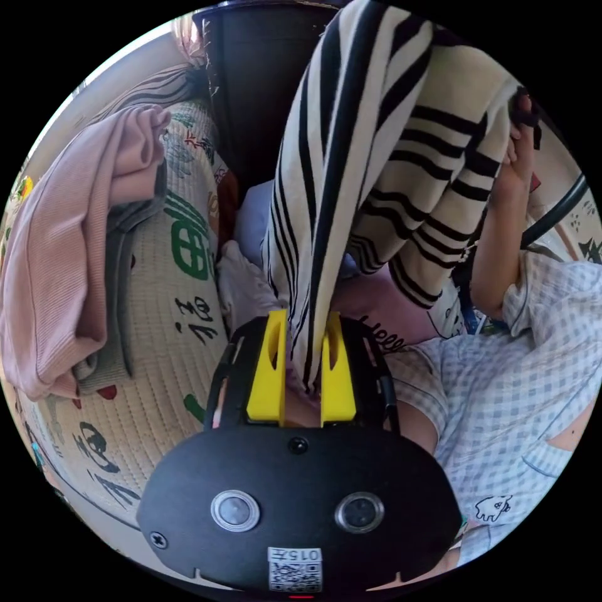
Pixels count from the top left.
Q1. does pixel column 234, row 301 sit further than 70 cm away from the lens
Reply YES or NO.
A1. NO

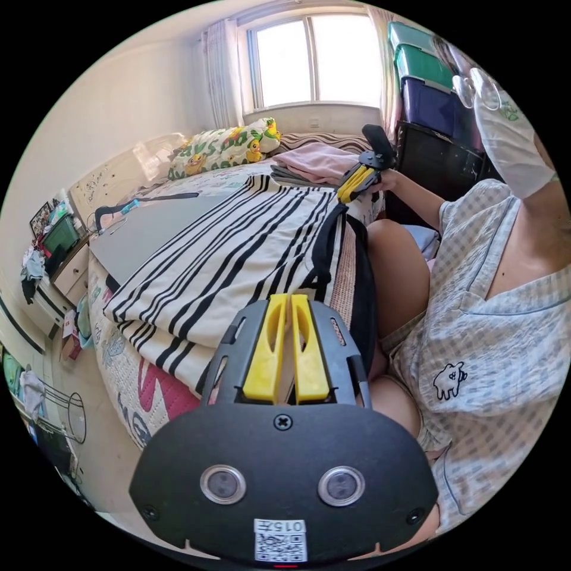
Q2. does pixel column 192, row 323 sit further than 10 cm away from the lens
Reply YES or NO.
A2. YES

